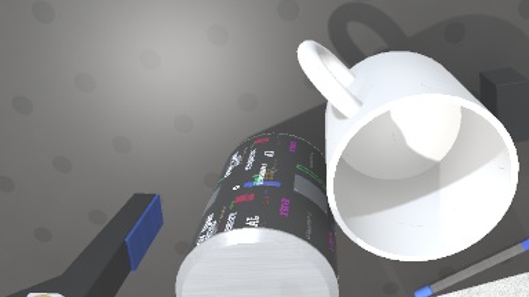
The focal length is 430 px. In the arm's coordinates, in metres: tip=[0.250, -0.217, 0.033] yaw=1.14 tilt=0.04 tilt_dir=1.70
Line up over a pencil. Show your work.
Pencil: at (486, 263)
Where the gripper would land: (344, 108)
Gap right in the image ~ 0.116 m
Gap up in the image ~ -0.143 m
Image right, in the arm's axes = (cos(yaw), sin(yaw)) = (cos(1.14), sin(1.14)) = (0.418, 0.909)
Image up, in the arm's axes = (-sin(yaw), cos(yaw)) = (-0.909, 0.418)
Move = gap right * image right + gap up * image up = 0.116 * (0.418, 0.909) + (-0.143) * (-0.909, 0.418) = (0.178, 0.046) m
New position = tip + move = (0.250, -0.217) + (0.178, 0.046) = (0.428, -0.171) m
Distance to move = sqrt(0.178**2 + 0.046**2) = 0.184 m
Already lined up (within 0.02 m)? 0.184 >= 0.02, so no
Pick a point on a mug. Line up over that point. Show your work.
Mug: at (409, 154)
Where the gripper would land: (344, 108)
Gap right in the image ~ 0.049 m
Gap up in the image ~ -0.056 m
Image right, in the arm's axes = (cos(yaw), sin(yaw)) = (cos(1.14), sin(1.14)) = (0.418, 0.909)
Image up, in the arm's axes = (-sin(yaw), cos(yaw)) = (-0.909, 0.418)
Move = gap right * image right + gap up * image up = 0.049 * (0.418, 0.909) + (-0.056) * (-0.909, 0.418) = (0.071, 0.021) m
New position = tip + move = (0.250, -0.217) + (0.071, 0.021) = (0.321, -0.196) m
Distance to move = sqrt(0.071**2 + 0.021**2) = 0.074 m
Already lined up (within 0.02 m)? 0.074 >= 0.02, so no
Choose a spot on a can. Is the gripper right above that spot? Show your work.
Can: at (263, 250)
Where the gripper would land: (344, 108)
Gap right in the image ~ -0.033 m
Gap up in the image ~ -0.052 m
Image right, in the arm's axes = (cos(yaw), sin(yaw)) = (cos(1.14), sin(1.14)) = (0.418, 0.909)
Image up, in the arm's axes = (-sin(yaw), cos(yaw)) = (-0.909, 0.418)
Move = gap right * image right + gap up * image up = -0.033 * (0.418, 0.909) + (-0.052) * (-0.909, 0.418) = (0.033, -0.052) m
New position = tip + move = (0.250, -0.217) + (0.033, -0.052) = (0.283, -0.269) m
Distance to move = sqrt(0.033**2 + (-0.052)**2) = 0.062 m
Lined up (within 0.02 m)? 0.062 >= 0.02, so no
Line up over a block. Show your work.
Block: at (507, 101)
Where the gripper would land: (344, 108)
Gap right in the image ~ 0.095 m
Gap up in the image ~ -0.009 m
Image right, in the arm's axes = (cos(yaw), sin(yaw)) = (cos(1.14), sin(1.14)) = (0.418, 0.909)
Image up, in the arm's axes = (-sin(yaw), cos(yaw)) = (-0.909, 0.418)
Move = gap right * image right + gap up * image up = 0.095 * (0.418, 0.909) + (-0.009) * (-0.909, 0.418) = (0.048, 0.083) m
New position = tip + move = (0.250, -0.217) + (0.048, 0.083) = (0.298, -0.134) m
Distance to move = sqrt(0.048**2 + 0.083**2) = 0.096 m
Already lined up (within 0.02 m)? 0.096 >= 0.02, so no
